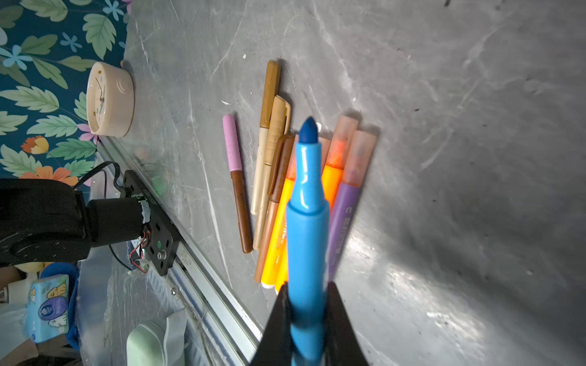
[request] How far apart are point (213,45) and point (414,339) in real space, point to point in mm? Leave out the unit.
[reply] 332
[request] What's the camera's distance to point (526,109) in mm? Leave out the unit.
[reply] 106
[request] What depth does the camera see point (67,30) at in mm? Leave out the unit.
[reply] 398
